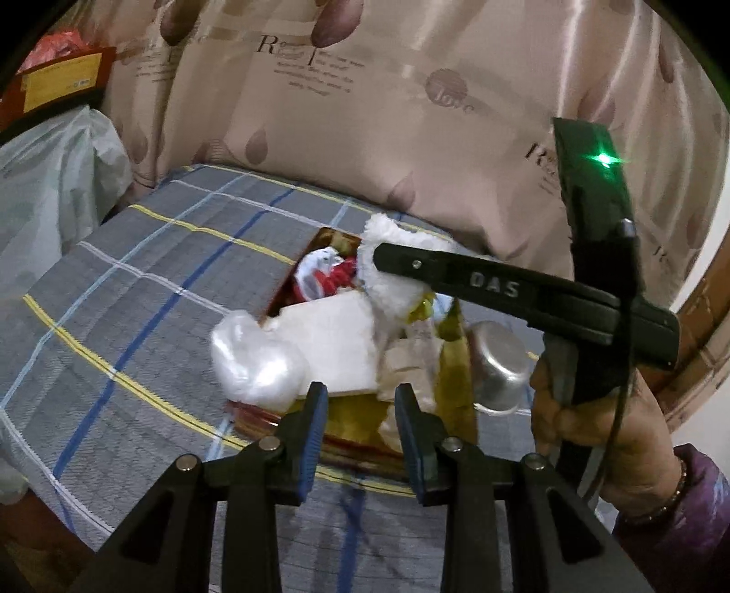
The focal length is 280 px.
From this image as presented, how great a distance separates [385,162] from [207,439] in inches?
19.21

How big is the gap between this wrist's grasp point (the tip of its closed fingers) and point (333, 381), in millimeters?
64

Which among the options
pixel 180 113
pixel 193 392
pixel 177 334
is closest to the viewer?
pixel 193 392

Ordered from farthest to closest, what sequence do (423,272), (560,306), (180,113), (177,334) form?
(180,113), (177,334), (423,272), (560,306)

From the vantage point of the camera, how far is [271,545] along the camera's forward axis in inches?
1.71

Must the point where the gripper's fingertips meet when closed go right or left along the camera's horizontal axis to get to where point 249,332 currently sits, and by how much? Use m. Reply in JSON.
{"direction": "left", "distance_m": 0.055}

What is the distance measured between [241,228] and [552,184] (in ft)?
1.752

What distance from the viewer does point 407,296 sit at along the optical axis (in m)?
0.168

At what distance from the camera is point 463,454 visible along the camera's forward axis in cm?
7.1

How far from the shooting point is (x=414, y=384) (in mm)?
190

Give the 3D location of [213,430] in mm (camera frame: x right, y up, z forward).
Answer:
(-104, -82, 167)

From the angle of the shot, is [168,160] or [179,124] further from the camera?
[168,160]

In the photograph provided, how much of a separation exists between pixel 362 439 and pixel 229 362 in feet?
0.407

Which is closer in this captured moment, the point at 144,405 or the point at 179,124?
the point at 144,405

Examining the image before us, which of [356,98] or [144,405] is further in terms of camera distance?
[356,98]

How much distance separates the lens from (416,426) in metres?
0.089

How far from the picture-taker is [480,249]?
528 mm

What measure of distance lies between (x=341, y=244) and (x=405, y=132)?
267mm

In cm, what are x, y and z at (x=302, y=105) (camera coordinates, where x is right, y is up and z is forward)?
(-10.2, 36.7, 38.3)

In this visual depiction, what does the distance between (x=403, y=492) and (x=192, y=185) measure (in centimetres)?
52.1

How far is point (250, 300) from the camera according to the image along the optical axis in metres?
0.262

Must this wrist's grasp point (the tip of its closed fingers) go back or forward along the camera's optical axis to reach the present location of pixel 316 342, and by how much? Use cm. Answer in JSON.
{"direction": "forward", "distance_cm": 6.9}

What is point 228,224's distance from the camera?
0.335 meters

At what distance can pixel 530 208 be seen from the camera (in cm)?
44.8

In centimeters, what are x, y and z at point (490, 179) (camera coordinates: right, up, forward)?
(24.6, 25.5, 44.2)

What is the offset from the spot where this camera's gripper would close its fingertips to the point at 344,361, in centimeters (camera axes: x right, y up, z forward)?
(-1.1, 0.2, 6.3)

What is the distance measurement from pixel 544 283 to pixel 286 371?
0.131 meters
